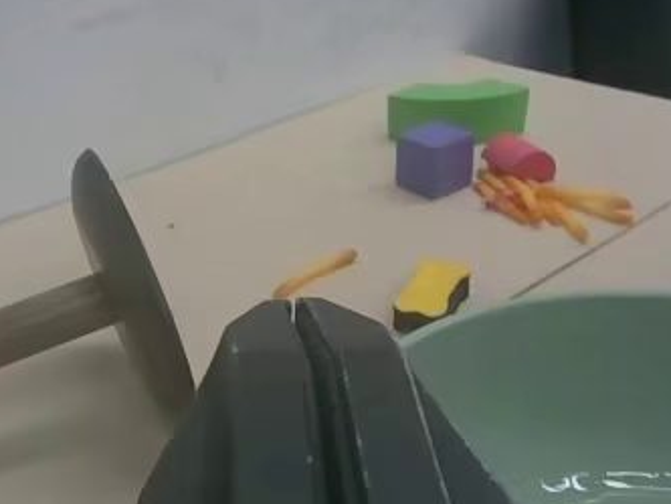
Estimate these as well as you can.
(1) Distance of the spot at (395, 367) from the lens? A rough figure will do.
Solution: 3 inches
(2) Using depth, how far is the spot at (395, 367) from the spot at (17, 343)? A rough figure will do.
Solution: 12 inches
(3) How far is the spot at (350, 375) from me, looking through this camera? A rough figure will do.
Solution: 3 inches
(4) Between the spot at (241, 415) and the spot at (17, 343), which is nearer the lens?
Solution: the spot at (241, 415)
(5) Is the spot at (13, 347) at a shallower depth than the spot at (423, 154)? Write 1 for yes and 0 for no.
Solution: 1
